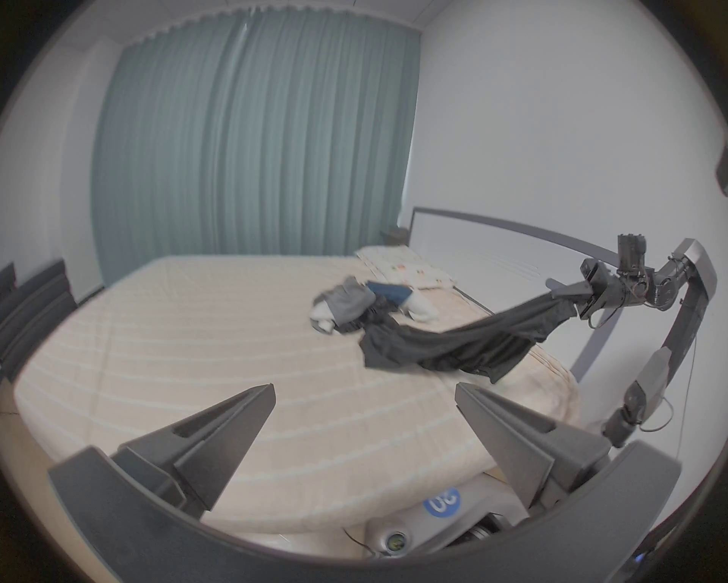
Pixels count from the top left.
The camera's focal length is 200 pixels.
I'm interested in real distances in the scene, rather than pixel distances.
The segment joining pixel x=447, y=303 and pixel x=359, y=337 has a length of 54.1 centimeters.
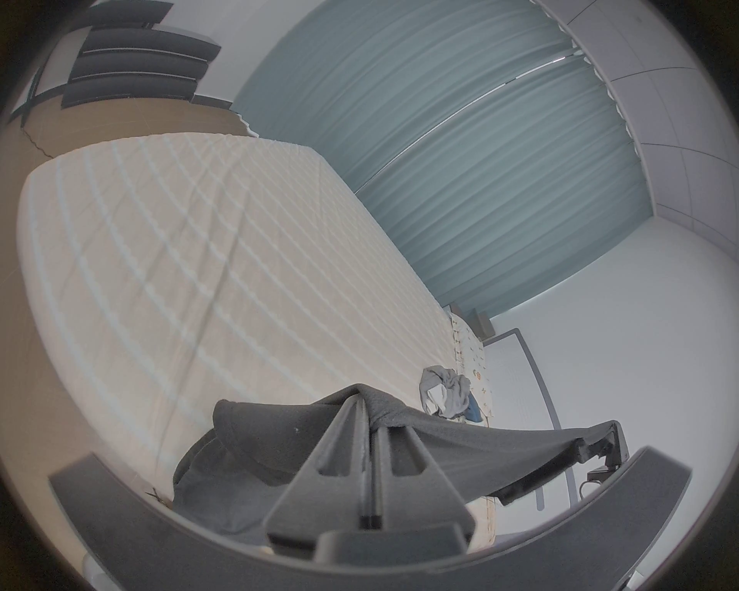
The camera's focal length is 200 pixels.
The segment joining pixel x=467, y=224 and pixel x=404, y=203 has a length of 53.3 centimeters.
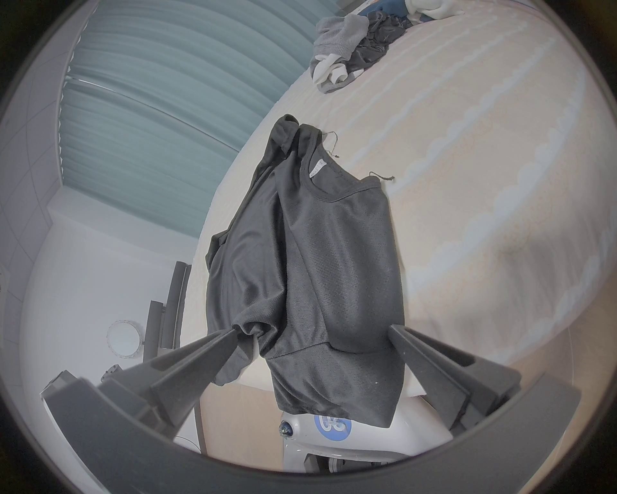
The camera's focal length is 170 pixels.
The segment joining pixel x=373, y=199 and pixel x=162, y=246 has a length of 282.4 centimeters.
